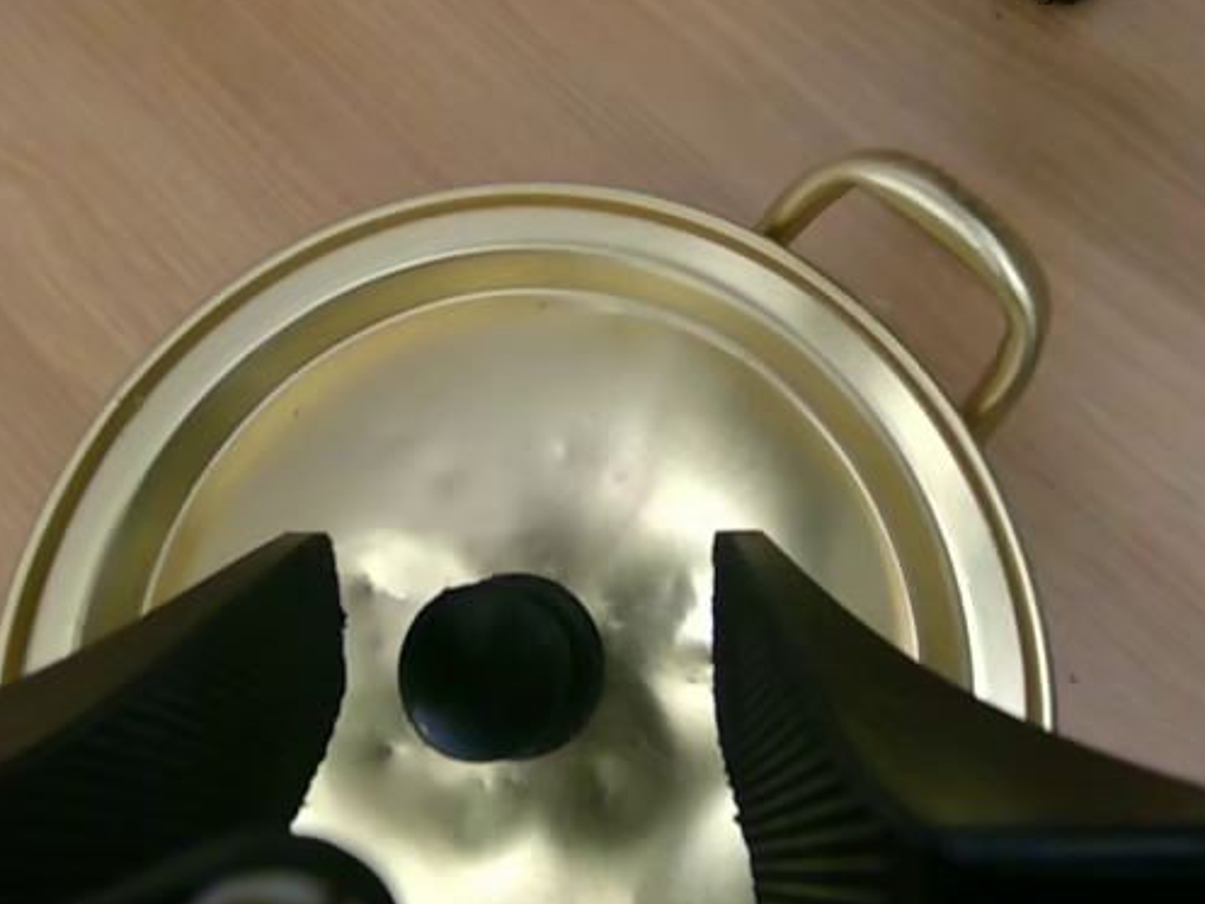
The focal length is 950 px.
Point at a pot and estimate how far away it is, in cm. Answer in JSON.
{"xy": [561, 408], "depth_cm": 16.6}
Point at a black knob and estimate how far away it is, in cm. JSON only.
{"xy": [500, 665], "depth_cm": 12.8}
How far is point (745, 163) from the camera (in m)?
0.259
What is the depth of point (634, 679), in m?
0.150
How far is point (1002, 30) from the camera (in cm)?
26.9
